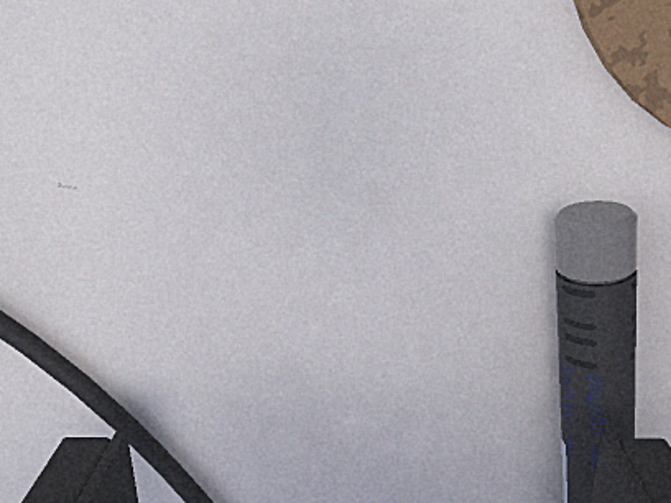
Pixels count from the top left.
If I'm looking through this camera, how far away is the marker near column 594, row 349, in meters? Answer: Somewhere near 0.125 m.
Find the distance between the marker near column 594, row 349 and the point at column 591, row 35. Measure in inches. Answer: Roughly 2.3 in.
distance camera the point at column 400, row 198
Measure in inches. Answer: The camera is 5.1 in from the point at column 400, row 198.
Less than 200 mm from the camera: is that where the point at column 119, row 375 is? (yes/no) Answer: Yes.
